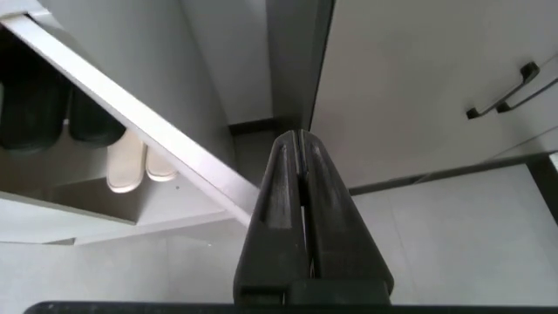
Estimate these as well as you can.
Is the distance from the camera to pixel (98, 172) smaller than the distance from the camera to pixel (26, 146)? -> no
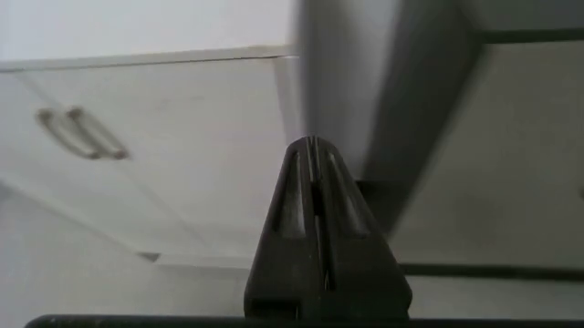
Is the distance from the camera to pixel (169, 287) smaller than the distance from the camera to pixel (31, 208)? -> yes
